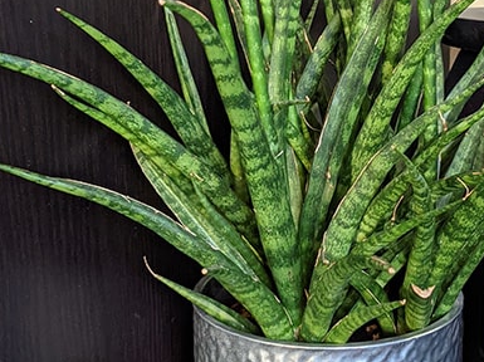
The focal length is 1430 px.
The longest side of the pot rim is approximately 5.3 inches.
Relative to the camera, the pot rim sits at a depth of 28.0 inches.
